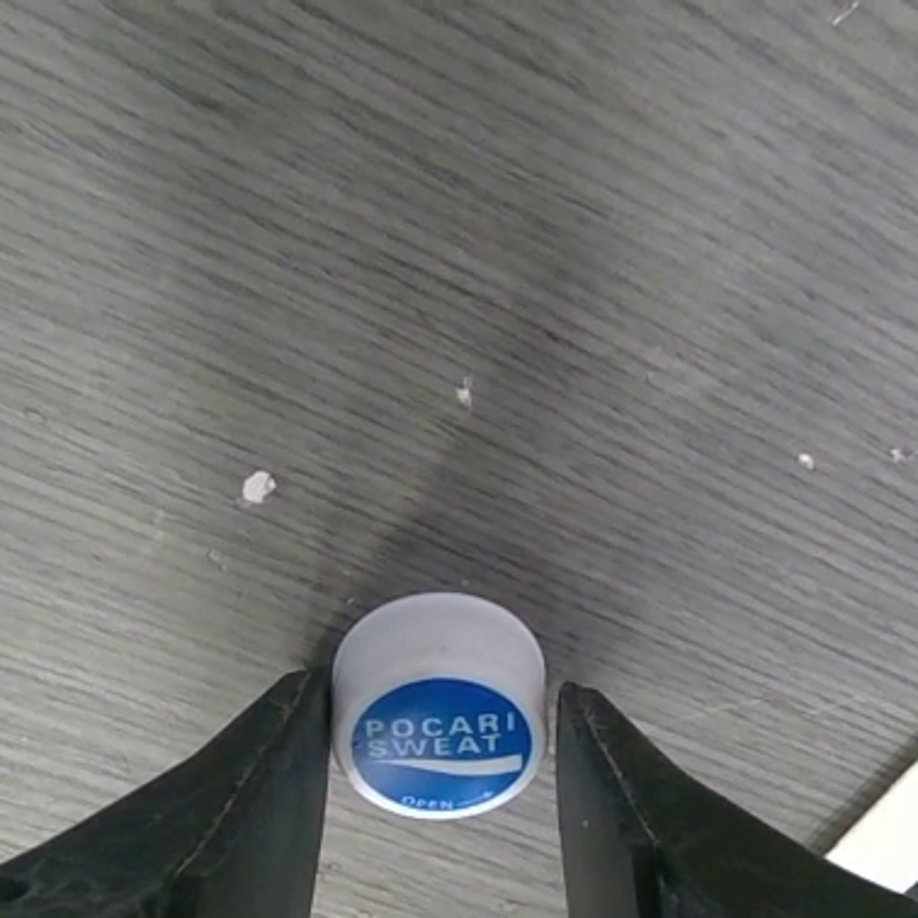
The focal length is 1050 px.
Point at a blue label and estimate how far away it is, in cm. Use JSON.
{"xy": [440, 739], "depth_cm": 13.7}
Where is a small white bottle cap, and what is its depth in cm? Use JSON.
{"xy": [440, 661], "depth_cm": 13.6}
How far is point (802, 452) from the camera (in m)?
0.134
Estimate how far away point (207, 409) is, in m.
0.128
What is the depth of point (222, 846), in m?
0.087
